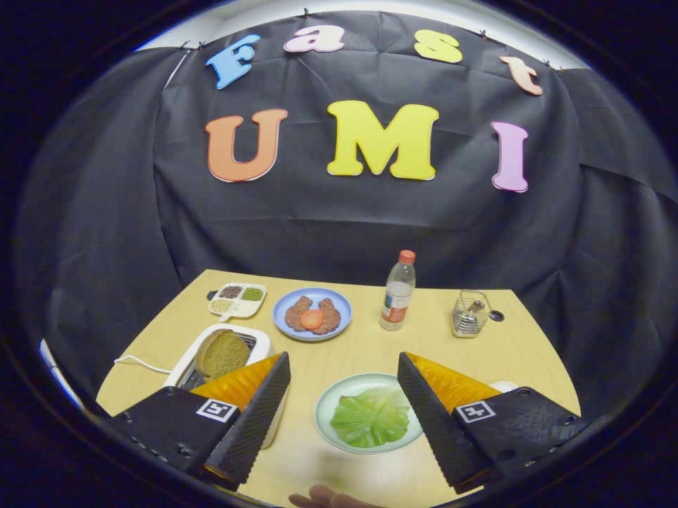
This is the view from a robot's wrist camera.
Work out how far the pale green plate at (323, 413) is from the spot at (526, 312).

699 millimeters.

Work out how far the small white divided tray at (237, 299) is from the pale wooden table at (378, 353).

410 millimeters.

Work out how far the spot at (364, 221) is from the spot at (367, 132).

348 millimeters.

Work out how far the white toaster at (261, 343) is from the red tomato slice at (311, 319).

243 millimeters.

